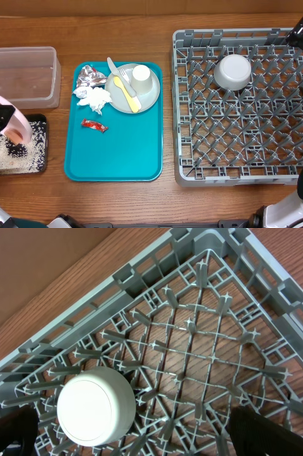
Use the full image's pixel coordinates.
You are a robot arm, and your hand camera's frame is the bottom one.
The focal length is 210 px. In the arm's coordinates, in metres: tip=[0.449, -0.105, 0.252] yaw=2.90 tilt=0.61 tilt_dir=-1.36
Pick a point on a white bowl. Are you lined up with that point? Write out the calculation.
White bowl: pixel (96, 405)
Where the gripper would land if lowered straight down: (178, 380)
Gap right in the picture ≈ -0.101 m
Gap up in the picture ≈ -0.030 m
Picture right, in the arm's axes = (cos(yaw), sin(yaw)) = (cos(2.90), sin(2.90)) = (-0.971, 0.239)
Picture up, in the arm's axes = (-sin(yaw), cos(yaw)) = (-0.239, -0.971)
Move = gap right × picture right + gap up × picture up = -0.101 × (-0.971, 0.239) + (-0.030) × (-0.239, -0.971) = (0.105, 0.005) m
Target = tip + move = (0.449, -0.105) + (0.105, 0.005) = (0.554, -0.100) m
Distance to move = √(0.105² + 0.005²) = 0.105 m
Lined up (within 0.02 m)? 0.105 ≥ 0.02, so no
